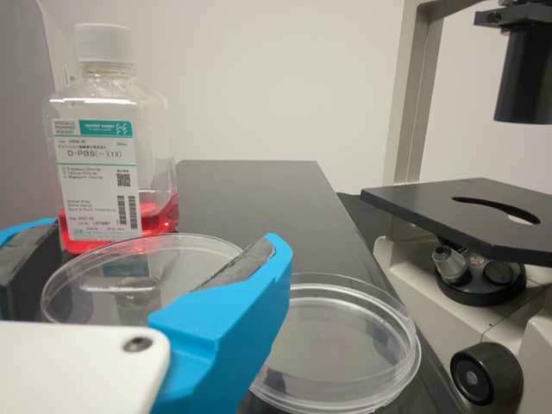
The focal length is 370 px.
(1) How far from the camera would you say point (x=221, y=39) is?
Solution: 95.7 centimeters
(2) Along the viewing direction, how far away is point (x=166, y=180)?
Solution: 30.8 centimeters
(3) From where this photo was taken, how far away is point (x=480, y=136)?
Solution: 102.4 centimeters
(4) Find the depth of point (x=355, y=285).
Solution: 20.7 centimeters
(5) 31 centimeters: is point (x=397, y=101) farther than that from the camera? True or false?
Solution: true
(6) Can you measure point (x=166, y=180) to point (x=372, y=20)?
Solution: 85.7 centimeters
